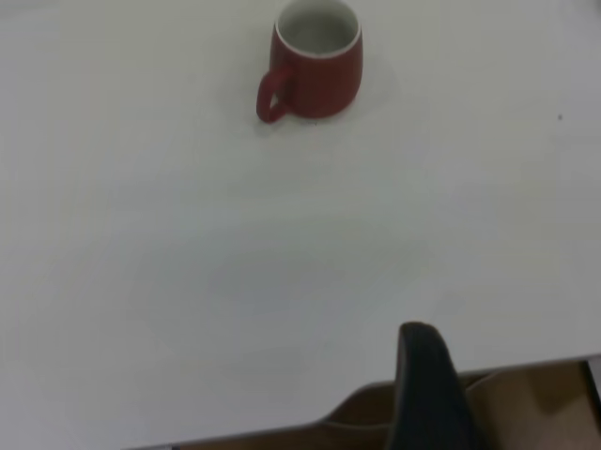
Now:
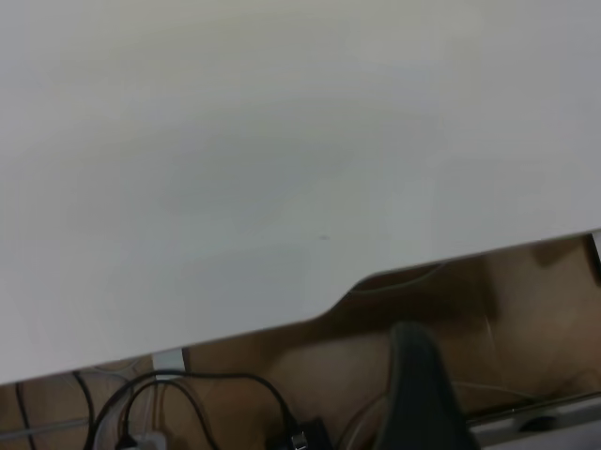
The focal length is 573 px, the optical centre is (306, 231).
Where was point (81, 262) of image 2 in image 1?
[96, 352]
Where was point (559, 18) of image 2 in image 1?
[543, 168]
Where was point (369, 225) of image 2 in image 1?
[368, 337]
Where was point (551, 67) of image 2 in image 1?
[536, 209]
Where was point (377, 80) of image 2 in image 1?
[380, 208]
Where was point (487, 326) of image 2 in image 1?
out of view
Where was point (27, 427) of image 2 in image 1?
out of view
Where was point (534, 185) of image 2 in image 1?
[523, 311]
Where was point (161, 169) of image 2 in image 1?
[181, 272]
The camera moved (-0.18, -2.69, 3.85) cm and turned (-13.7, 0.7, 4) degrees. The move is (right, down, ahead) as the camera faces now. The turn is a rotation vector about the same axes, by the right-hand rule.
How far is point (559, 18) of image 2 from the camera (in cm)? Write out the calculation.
Match in image 1: (543, 168)
Lens distortion: small
Corrected for the turn = (543, 168) rotated by (13.7, -0.7, -4) degrees = (539, 6)
Shift in x = 539 − 559 = -20 px
Pixels from centre = 539 − 306 = 233 px
Depth = (focal length × move right − pixels from centre × move ahead) ÷ shift = (573 × (-0.18) − 233 × 3.85) ÷ (-20) = (-103.14 − 897.05) ÷ (-20) = -1000.19 ÷ (-20) = 50.0 cm
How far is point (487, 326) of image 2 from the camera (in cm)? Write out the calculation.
Match in image 1: out of view, so can't triangulate
Estimated depth ≈ 123.1 cm
